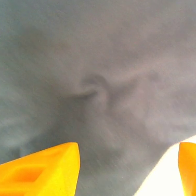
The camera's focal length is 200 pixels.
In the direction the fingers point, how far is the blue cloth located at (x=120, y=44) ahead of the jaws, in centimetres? Still 5.1 centimetres.
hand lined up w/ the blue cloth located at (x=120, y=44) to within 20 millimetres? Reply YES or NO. NO.
